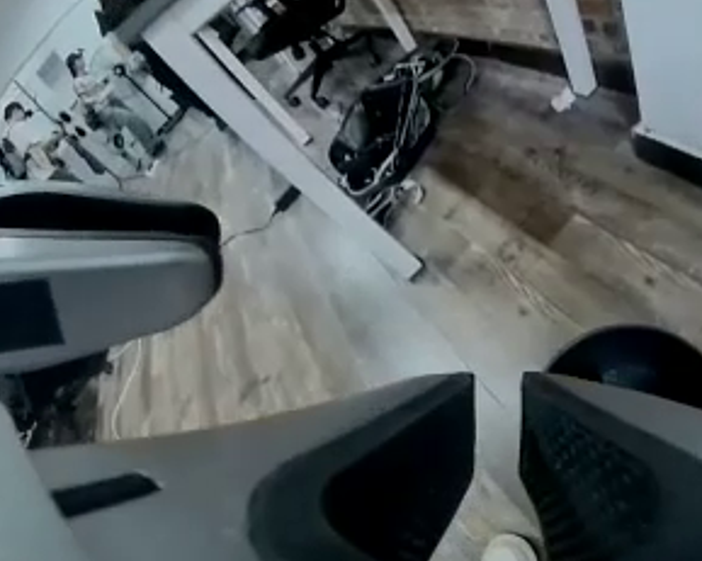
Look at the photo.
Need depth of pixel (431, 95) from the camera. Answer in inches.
about 45 inches
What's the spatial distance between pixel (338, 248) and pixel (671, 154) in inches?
about 38 inches
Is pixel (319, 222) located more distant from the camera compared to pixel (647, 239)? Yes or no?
yes
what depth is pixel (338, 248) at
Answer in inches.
about 47 inches
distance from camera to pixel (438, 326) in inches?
about 32 inches
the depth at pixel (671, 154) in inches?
about 20 inches
